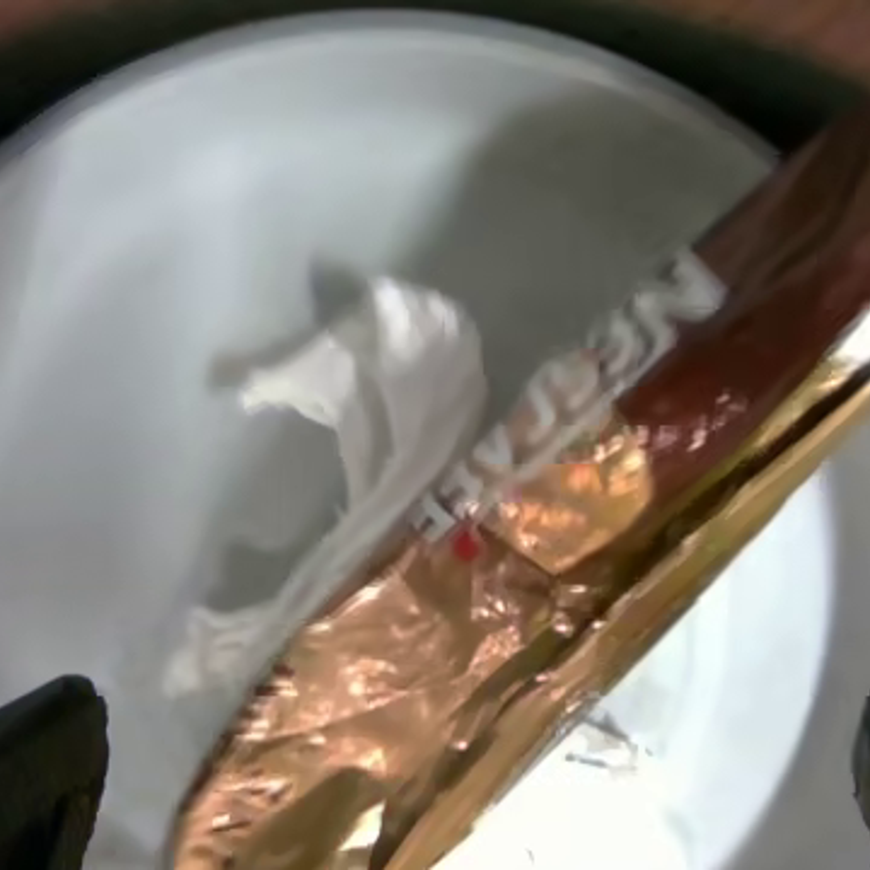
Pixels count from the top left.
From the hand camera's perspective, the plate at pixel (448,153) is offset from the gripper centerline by 2.3 in up.
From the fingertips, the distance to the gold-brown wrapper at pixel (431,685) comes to 0.4 in.
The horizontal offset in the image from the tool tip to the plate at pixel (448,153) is 0.2 in left.
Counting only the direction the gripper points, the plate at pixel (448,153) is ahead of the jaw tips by 2.4 in.
